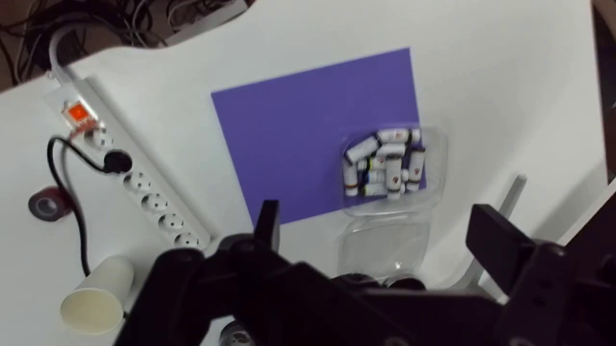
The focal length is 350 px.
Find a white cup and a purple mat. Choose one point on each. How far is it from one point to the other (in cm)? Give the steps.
White cup: pixel (94, 303), depth: about 54.2 cm
Purple mat: pixel (288, 140), depth: about 58.7 cm
Offset in the image plane: about 39.0 cm
Depth offset = 58.7 - 54.2 = 4.5 cm
Total distance = sqrt(offset in the image plane^2 + depth offset^2) = sqrt(39.0^2 + 4.5^2) = 39.3 cm
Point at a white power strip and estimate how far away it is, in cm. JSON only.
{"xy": [144, 177], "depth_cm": 55.1}
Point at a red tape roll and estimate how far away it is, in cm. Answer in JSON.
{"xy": [47, 203], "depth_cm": 55.0}
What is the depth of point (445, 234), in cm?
70.1
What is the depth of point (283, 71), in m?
0.55
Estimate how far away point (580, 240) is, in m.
0.71
